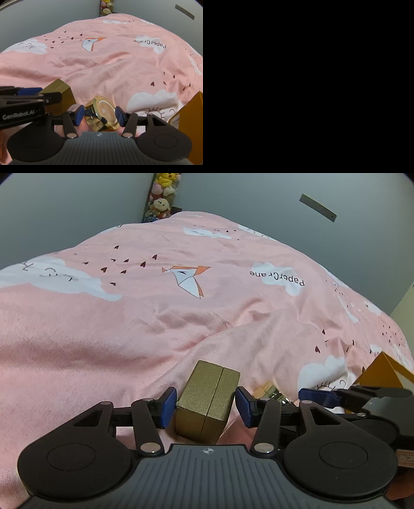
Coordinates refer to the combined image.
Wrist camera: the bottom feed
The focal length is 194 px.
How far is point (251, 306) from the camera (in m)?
0.330
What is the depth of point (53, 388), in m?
0.098
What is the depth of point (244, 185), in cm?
136.3
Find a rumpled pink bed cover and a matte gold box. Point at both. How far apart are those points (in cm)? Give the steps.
Rumpled pink bed cover: pixel (181, 318), depth ≈ 25.9 cm
Matte gold box: pixel (207, 401), depth ≈ 13.9 cm
Difference in the image plane ≈ 8.6 cm
Depth difference = 25.9 - 13.9 = 12.0 cm
Distance = sqrt(difference in the image plane^2 + depth difference^2) = sqrt(8.6^2 + 12.0^2) = 14.8 cm
